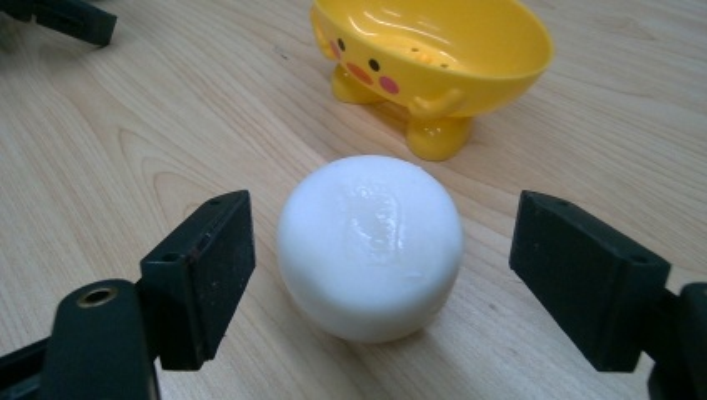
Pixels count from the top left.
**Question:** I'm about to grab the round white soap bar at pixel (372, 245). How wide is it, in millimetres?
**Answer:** 61 millimetres

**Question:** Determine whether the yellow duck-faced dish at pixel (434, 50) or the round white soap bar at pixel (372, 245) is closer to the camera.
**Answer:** the round white soap bar

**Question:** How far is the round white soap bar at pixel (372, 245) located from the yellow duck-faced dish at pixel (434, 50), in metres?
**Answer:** 0.133 metres

